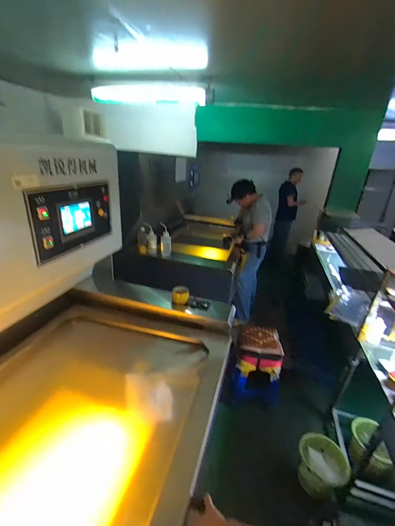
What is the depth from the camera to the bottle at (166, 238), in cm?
174.5
